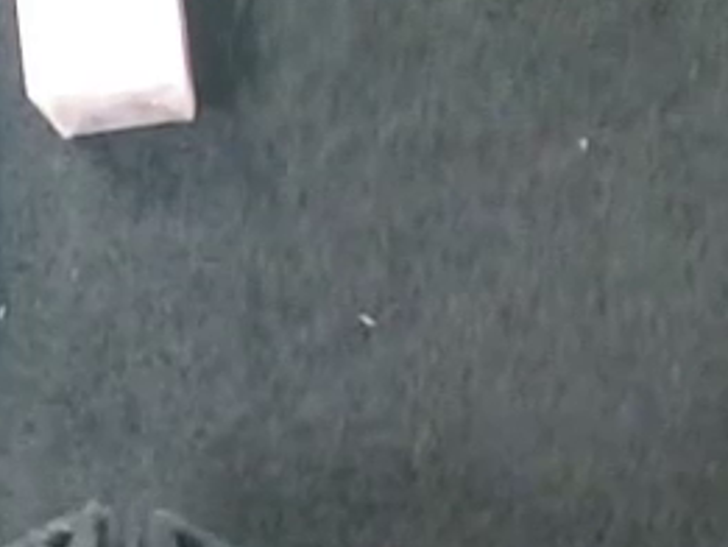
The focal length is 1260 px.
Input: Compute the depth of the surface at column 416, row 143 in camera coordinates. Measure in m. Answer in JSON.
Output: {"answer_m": 0.147}
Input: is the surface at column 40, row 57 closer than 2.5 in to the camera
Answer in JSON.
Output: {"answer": false}
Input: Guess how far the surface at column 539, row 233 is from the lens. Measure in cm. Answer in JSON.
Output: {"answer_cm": 14.6}
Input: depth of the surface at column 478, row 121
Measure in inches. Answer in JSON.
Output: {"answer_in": 5.8}
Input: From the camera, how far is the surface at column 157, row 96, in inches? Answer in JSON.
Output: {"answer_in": 5.3}
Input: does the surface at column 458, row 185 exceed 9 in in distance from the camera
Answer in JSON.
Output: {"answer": false}
